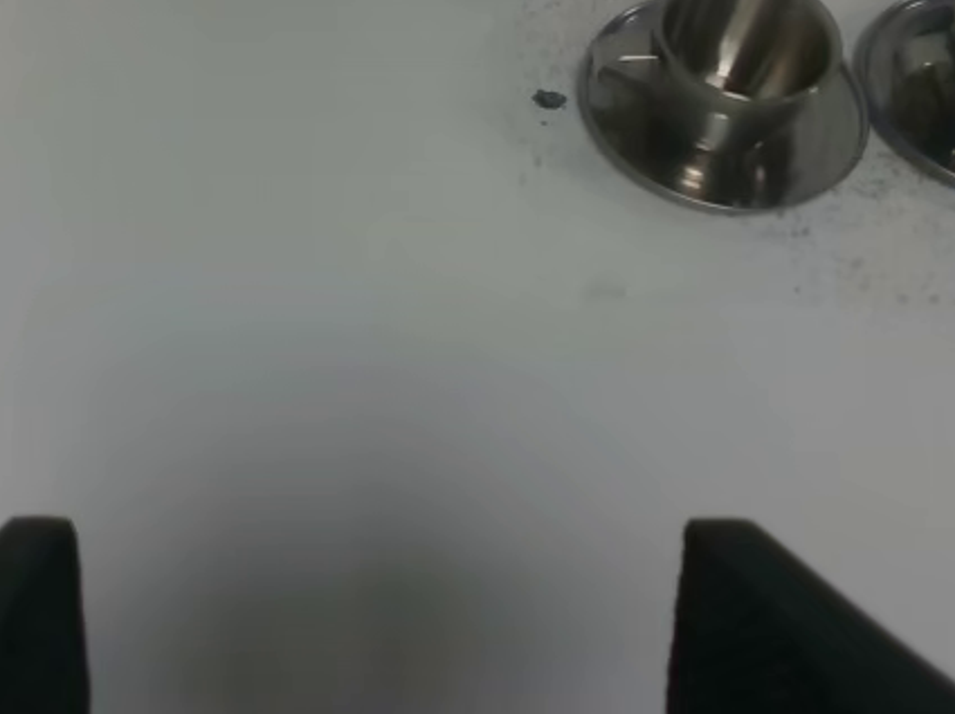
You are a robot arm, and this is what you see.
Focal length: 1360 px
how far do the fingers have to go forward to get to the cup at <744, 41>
0.336 m.
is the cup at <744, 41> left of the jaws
Nope.
